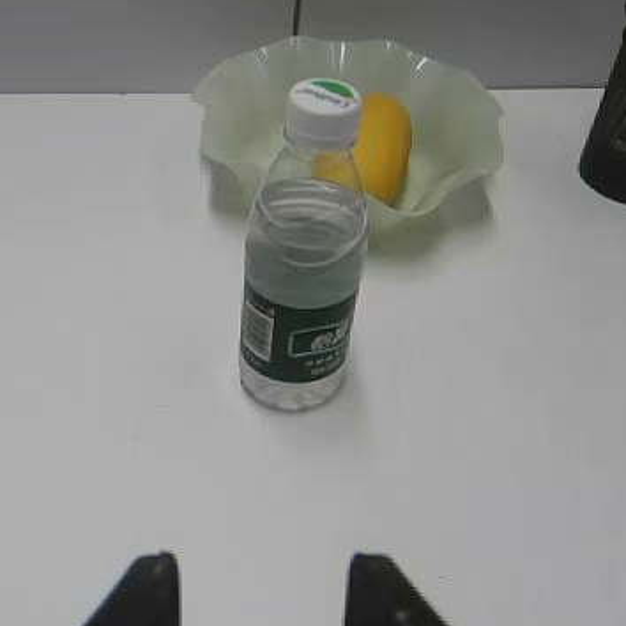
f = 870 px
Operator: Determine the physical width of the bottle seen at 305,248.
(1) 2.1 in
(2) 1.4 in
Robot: (1)
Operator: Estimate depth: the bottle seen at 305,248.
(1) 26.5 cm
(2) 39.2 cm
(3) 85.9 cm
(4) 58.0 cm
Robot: (2)
